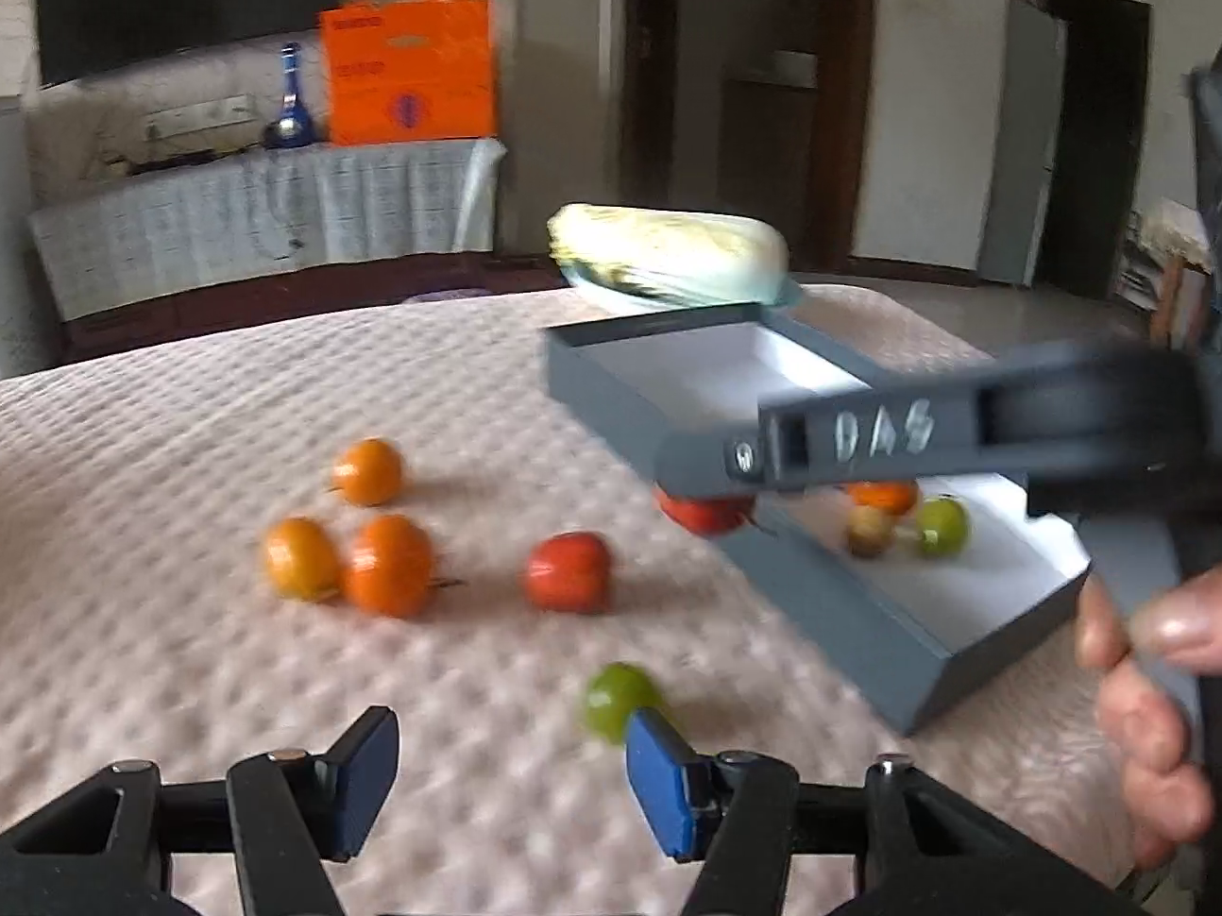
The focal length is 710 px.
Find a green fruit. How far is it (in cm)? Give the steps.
Pixel: (622, 688)
Edges: (587, 726), (648, 674)
Size in pixels = √((648 - 587)² + (726 - 674)²) = 80 px
Actual size ≈ 2.6 cm
Distance from the camera = focal length × actual size / size in pixels = 710 × 2.6 / 80 = 23.1 cm
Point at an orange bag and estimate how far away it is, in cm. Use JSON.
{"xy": [413, 66], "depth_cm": 139.5}
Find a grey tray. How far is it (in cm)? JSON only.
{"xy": [917, 633], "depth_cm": 20.3}
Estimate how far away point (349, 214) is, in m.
1.601
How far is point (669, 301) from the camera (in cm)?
55.7
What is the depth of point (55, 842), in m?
0.071
